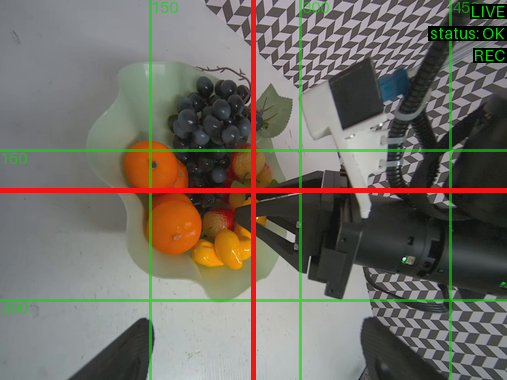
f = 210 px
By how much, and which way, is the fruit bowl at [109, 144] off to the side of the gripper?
left 9.9cm
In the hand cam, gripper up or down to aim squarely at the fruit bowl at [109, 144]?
up
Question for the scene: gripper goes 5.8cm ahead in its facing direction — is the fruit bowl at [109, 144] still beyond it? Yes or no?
yes
